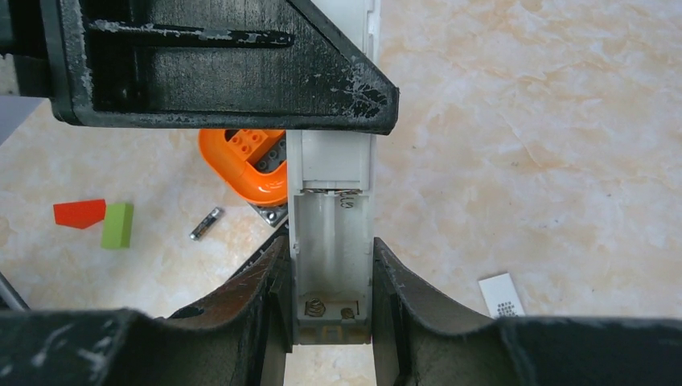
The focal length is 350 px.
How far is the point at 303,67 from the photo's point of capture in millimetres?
95

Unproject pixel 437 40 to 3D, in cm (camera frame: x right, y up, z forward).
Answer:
(11.1, 17.8, 39.9)

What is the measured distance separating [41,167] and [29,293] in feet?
0.519

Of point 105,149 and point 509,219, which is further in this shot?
point 105,149

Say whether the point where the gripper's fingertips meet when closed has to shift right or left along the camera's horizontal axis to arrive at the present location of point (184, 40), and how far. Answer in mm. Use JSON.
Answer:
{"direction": "left", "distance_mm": 37}

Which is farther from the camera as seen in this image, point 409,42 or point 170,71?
point 409,42

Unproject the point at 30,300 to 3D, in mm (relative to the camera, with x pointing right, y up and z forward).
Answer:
(-354, -120, 392)

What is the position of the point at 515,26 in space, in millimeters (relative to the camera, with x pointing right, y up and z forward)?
(196, 190, 388)

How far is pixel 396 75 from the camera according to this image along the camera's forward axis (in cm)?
39.5

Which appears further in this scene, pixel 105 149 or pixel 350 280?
pixel 105 149

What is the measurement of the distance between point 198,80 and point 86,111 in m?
0.027

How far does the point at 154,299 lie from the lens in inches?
14.48

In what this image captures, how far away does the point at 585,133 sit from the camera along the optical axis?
343 millimetres

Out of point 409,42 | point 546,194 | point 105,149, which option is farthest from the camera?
point 105,149

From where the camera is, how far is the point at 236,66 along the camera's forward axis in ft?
0.309

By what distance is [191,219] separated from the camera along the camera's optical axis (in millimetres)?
386

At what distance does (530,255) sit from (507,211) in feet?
0.146

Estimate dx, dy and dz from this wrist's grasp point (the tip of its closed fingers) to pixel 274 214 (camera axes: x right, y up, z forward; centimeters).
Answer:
(-6.5, 0.1, 21.2)

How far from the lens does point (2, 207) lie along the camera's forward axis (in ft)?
1.423

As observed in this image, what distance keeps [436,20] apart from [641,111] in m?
0.232

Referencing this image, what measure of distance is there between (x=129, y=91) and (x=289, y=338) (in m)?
0.089

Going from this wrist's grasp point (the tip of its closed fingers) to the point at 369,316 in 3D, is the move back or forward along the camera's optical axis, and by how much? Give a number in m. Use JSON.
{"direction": "back", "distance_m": 0.020}

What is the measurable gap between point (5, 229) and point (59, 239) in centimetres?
8.1

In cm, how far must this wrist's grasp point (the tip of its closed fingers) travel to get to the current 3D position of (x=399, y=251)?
20.4

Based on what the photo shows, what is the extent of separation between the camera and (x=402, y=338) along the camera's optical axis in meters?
0.073

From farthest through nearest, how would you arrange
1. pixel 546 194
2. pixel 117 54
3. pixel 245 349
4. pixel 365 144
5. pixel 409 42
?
1. pixel 409 42
2. pixel 546 194
3. pixel 365 144
4. pixel 117 54
5. pixel 245 349

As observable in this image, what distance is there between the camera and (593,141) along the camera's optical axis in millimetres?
340
